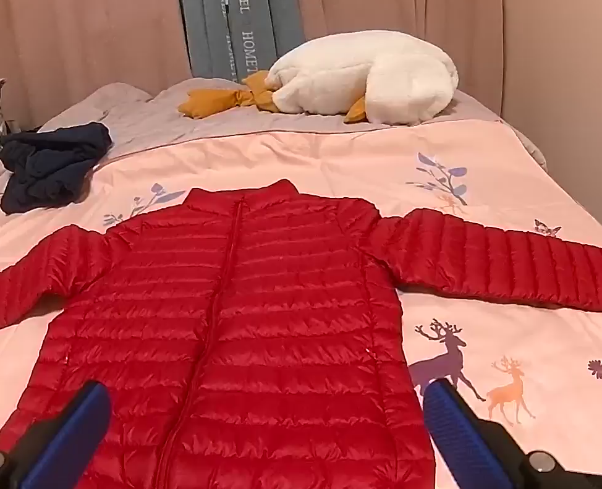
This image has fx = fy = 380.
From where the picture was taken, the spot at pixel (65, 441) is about 69 mm away.
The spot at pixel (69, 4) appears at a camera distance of 1155 mm.
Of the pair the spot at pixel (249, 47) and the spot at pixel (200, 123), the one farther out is the spot at pixel (249, 47).
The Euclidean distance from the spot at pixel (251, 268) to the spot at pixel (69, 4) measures 1552 mm.
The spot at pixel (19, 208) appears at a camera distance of 759 mm.
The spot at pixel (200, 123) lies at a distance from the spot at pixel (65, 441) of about 978 mm.
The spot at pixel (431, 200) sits 637 mm from the camera.
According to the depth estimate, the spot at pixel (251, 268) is 479 mm from the camera.
